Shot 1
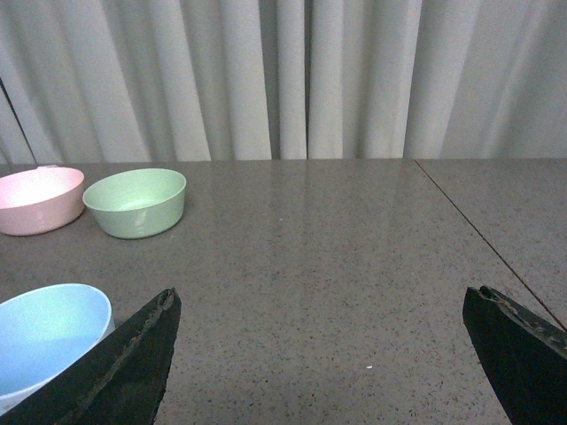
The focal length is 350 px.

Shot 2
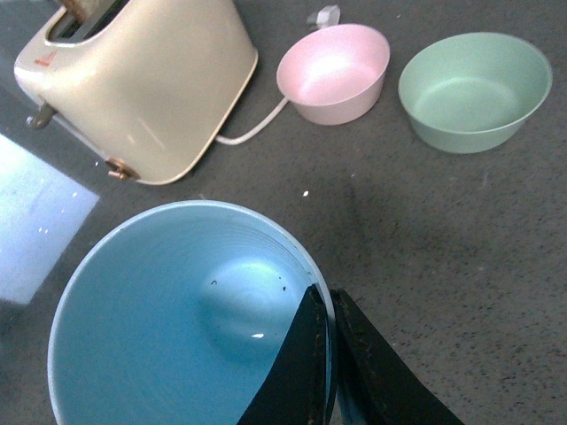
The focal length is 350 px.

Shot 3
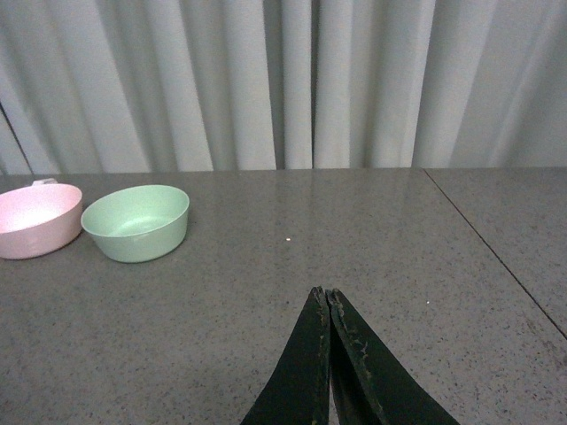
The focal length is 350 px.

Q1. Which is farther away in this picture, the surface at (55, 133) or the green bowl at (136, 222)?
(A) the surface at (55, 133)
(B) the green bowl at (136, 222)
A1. A

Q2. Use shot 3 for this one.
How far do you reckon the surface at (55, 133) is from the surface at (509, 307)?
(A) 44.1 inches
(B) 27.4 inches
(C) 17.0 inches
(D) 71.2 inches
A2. B

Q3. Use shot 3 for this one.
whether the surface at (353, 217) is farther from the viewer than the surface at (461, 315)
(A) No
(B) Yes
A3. B

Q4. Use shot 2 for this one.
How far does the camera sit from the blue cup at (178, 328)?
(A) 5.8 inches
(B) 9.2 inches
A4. A

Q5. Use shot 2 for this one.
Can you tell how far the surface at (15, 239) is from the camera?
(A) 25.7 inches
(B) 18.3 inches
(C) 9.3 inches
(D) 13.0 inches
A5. B

